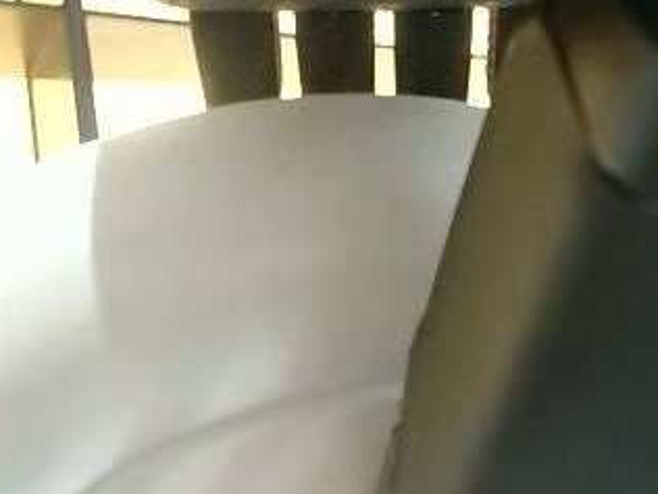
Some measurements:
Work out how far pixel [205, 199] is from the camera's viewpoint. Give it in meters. Roughly 0.107 m
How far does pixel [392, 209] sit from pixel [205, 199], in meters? Roughly 0.031 m
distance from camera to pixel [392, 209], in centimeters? Roughly 10.4 cm
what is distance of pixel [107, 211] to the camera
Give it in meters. Roughly 0.109 m
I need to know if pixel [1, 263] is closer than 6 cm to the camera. No
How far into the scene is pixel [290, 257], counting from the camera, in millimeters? Roughly 105 mm
